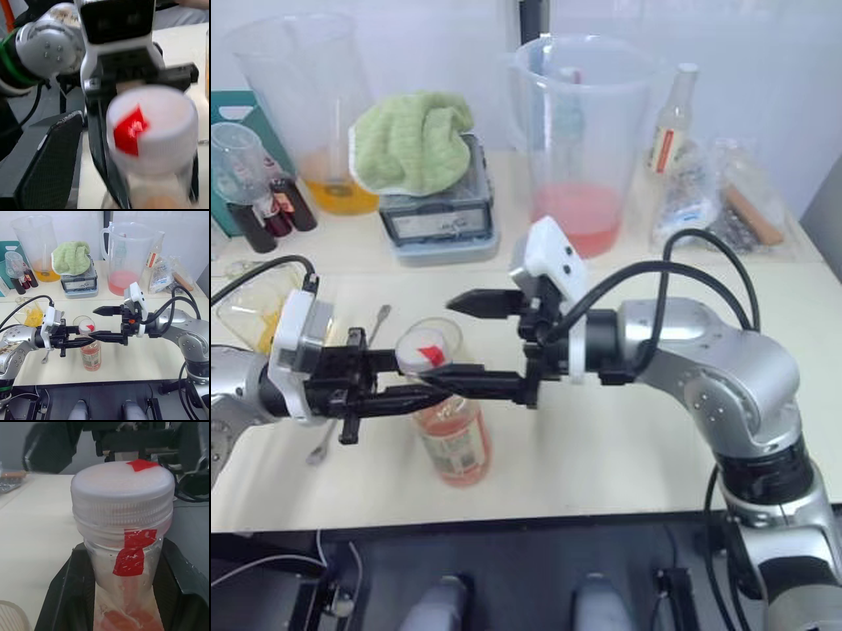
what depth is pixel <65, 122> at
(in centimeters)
9.1cm
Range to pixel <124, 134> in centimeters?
8.7cm
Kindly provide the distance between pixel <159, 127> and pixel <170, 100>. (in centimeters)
1.7cm
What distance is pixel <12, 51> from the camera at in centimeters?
26.9cm
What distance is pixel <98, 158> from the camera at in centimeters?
13.2cm
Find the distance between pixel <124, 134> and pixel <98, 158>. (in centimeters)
4.9cm
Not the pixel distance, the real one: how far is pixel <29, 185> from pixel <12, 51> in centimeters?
22.6cm
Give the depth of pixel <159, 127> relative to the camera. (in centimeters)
8.8cm
